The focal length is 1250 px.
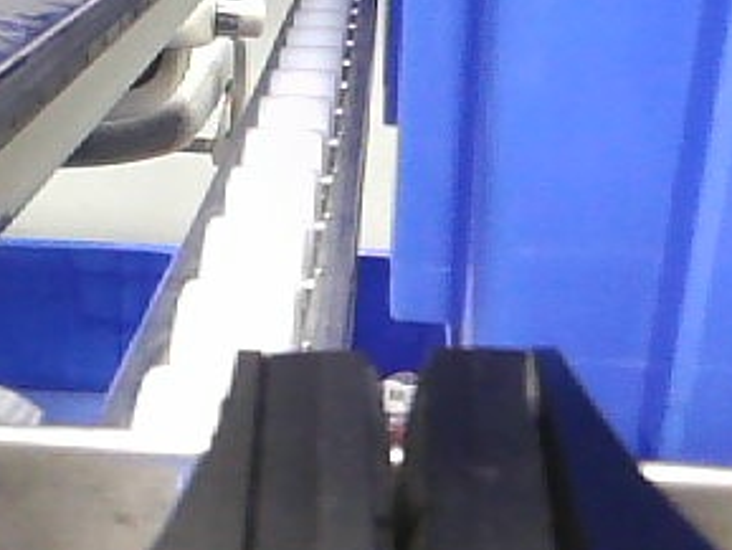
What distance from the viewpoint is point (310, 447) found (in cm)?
9.7

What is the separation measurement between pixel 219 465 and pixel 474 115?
101mm

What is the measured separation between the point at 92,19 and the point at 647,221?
11.61 inches

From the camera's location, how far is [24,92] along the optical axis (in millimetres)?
346

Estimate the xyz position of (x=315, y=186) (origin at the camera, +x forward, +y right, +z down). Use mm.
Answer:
(342, -14, -24)

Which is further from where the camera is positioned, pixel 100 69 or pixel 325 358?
pixel 100 69

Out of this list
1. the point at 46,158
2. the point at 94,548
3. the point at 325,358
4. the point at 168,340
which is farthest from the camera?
the point at 46,158

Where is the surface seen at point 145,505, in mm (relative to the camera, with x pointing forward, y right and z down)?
(185, -31, 32)

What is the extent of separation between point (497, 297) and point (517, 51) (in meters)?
0.038

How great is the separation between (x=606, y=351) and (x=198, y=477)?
11.1cm

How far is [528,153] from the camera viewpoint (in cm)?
17.8

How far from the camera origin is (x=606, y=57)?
172mm

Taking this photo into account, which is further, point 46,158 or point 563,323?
point 46,158

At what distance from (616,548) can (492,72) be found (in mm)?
105

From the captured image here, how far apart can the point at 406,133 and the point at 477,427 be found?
12.3 centimetres

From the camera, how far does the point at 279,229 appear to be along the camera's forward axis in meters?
0.312

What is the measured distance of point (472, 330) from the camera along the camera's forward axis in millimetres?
197

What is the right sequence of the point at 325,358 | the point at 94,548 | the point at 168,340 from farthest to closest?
the point at 168,340 → the point at 94,548 → the point at 325,358

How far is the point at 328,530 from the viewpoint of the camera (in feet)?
0.288

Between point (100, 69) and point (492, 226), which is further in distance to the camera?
point (100, 69)

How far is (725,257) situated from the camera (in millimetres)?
184

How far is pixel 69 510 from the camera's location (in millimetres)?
182

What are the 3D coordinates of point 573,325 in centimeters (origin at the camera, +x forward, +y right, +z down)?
(19.1, 3.1, 0.8)
